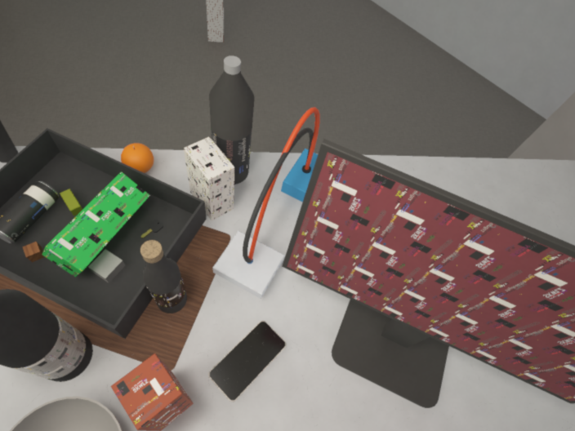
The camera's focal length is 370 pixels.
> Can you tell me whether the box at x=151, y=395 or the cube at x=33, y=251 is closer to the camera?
the box
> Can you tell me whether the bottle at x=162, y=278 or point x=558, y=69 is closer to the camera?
the bottle at x=162, y=278
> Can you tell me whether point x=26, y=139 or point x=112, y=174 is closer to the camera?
point x=112, y=174
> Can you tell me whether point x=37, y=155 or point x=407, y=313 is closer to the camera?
point x=407, y=313
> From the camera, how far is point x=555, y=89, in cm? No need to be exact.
211 cm
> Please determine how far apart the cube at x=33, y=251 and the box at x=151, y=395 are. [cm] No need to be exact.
43 cm
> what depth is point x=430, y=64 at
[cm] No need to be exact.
235 cm
